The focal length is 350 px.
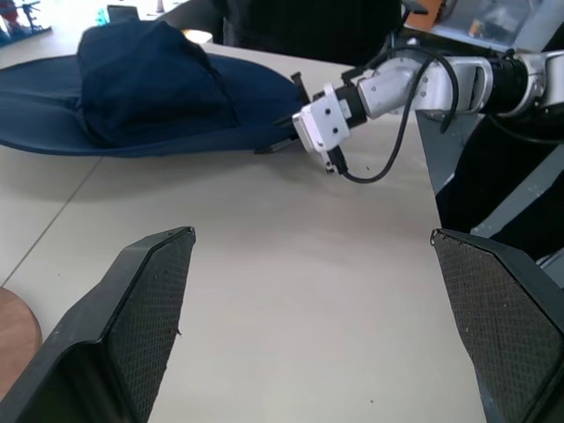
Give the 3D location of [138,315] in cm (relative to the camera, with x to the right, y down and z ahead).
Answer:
(-2.8, 2.0, 6.8)

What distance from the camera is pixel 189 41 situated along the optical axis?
35.7 cm

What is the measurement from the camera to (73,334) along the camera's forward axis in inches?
2.30

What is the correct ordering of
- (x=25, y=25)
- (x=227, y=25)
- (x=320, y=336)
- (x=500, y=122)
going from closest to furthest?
(x=320, y=336) → (x=500, y=122) → (x=25, y=25) → (x=227, y=25)

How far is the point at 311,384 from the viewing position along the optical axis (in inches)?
9.89

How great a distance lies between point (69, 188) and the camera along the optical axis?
0.369 meters

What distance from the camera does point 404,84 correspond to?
0.339 meters

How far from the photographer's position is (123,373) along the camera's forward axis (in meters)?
0.062

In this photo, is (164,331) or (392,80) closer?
(164,331)

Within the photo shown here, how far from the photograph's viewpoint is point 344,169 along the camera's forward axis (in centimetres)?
35.1

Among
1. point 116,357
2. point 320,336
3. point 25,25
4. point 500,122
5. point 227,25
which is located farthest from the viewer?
point 227,25

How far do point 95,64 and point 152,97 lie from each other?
0.188 feet

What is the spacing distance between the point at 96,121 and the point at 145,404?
1.068ft

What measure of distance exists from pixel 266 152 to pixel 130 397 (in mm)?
374

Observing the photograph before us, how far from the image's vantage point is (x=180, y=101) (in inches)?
13.81

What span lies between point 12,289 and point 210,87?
0.262 metres

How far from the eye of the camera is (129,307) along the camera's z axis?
6.5 centimetres

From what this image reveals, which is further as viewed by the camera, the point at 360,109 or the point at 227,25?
the point at 227,25

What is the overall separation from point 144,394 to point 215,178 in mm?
336

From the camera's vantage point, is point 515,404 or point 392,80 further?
point 392,80

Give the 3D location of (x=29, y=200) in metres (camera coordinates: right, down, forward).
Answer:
(-0.258, -0.013, 0.353)

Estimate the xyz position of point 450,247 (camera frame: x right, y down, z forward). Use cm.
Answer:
(4.5, 0.9, 9.2)

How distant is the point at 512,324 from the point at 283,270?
0.836 ft
